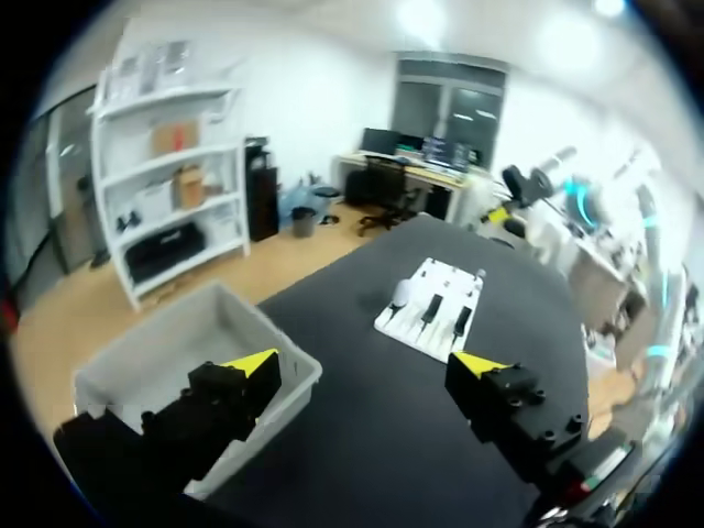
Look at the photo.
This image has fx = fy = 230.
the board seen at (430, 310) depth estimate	39.4 cm
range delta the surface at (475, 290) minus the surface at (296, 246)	-160.4 cm
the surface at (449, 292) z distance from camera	48.3 cm
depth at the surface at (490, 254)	70.1 cm
